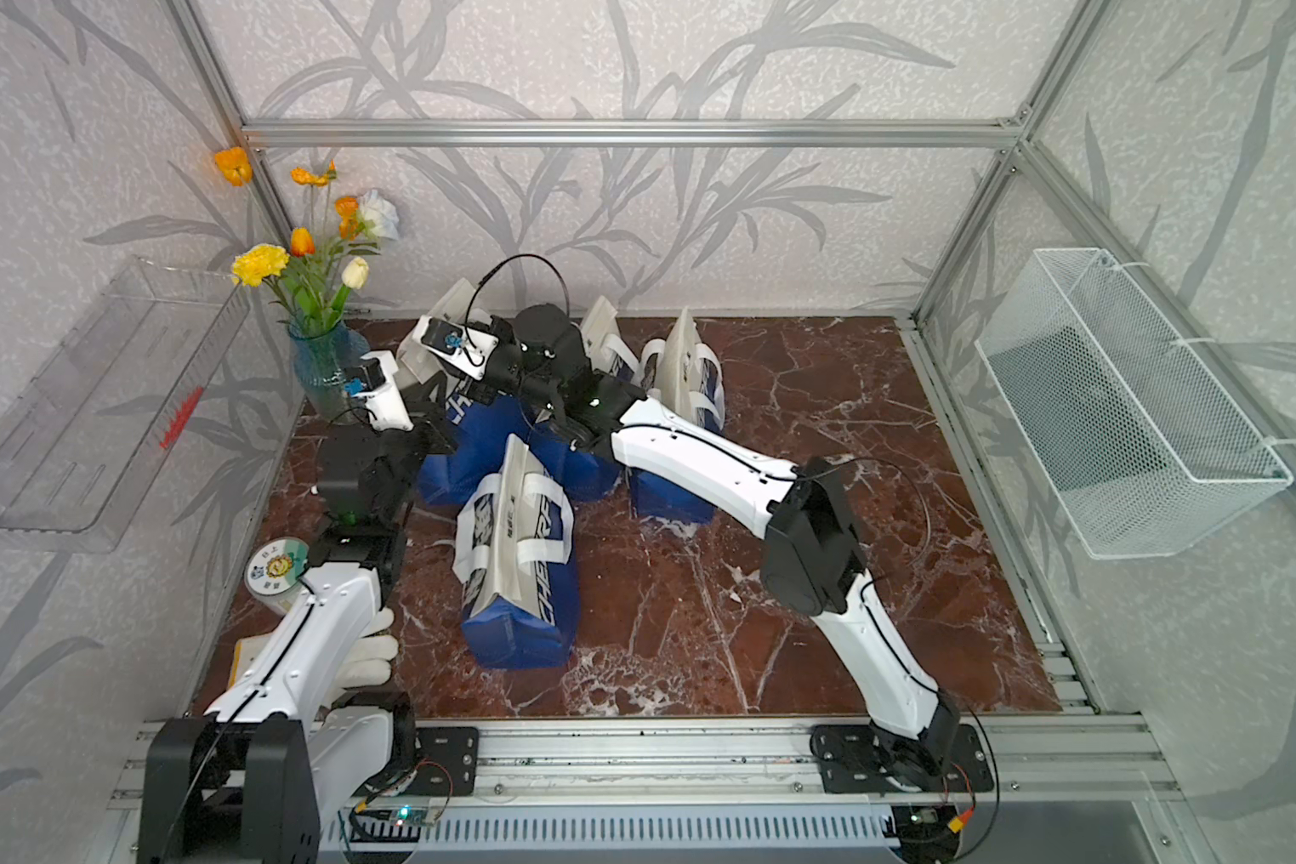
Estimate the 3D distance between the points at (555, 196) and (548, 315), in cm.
48.7
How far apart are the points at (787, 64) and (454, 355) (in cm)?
65.2
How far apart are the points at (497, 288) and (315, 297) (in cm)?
35.5
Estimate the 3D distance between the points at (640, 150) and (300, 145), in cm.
53.9
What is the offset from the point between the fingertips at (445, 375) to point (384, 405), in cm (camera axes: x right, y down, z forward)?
-4.1, 3.2, -10.4
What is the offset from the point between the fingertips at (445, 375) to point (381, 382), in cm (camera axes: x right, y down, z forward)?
-4.3, 0.6, -11.0
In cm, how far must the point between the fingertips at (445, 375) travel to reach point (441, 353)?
13.1
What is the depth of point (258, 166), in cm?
98.3
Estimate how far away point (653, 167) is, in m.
1.034
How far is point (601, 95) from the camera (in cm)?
94.0
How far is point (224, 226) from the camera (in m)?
0.957
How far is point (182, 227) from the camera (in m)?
0.862
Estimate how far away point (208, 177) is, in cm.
91.7
